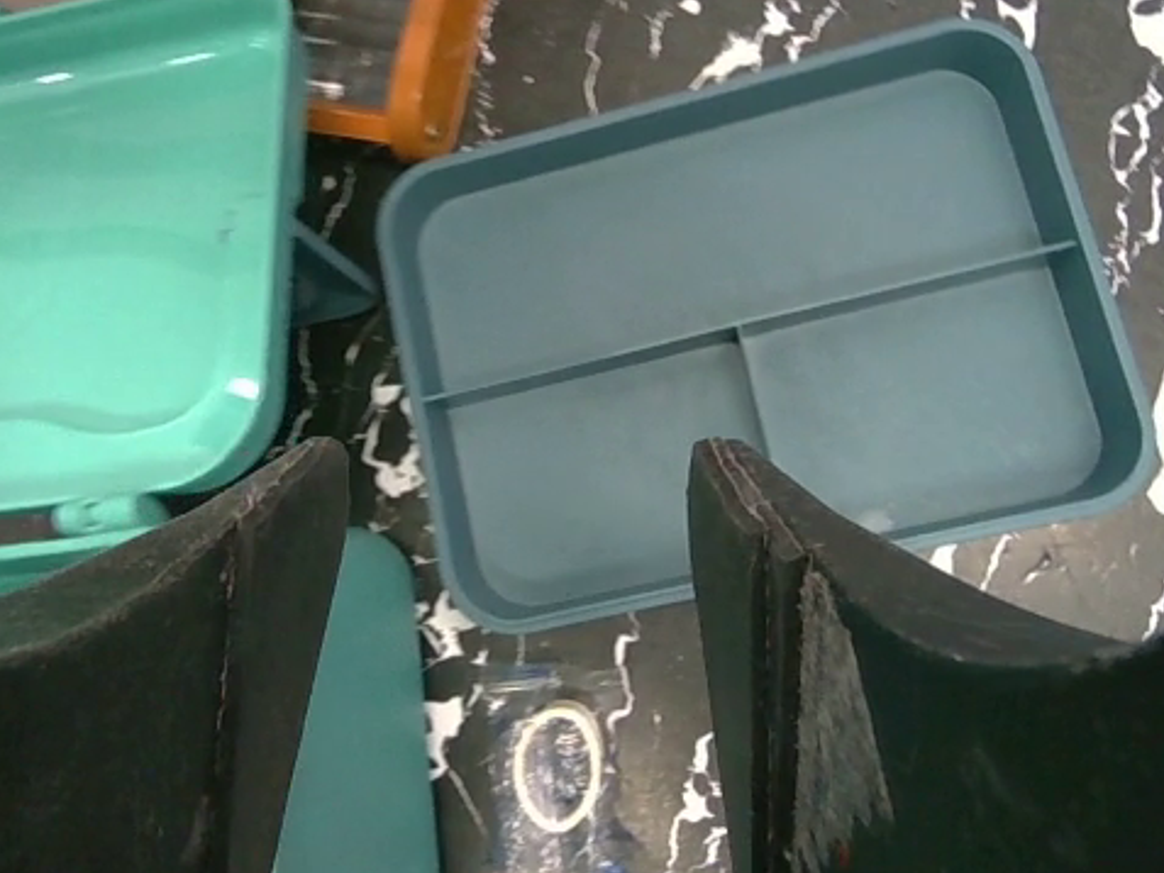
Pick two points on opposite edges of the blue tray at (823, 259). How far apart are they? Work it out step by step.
Real span ≈ 21.4 cm
Edge pixels: (413, 395), (1096, 251)
Apparent span = √((1096 − 413)² + (395 − 251)²) = 698 px
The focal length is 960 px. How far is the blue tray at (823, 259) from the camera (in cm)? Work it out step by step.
Distance = focal length × real span / apparent span = 960 × 21.4 / 698 = 29.4 cm
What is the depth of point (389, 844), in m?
0.271
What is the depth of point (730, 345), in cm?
32.2
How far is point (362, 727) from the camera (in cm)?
26.4
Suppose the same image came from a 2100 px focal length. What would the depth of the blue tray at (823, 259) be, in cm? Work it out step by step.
Distance = focal length × real span / apparent span = 2100 × 21.4 / 698 = 64.4 cm
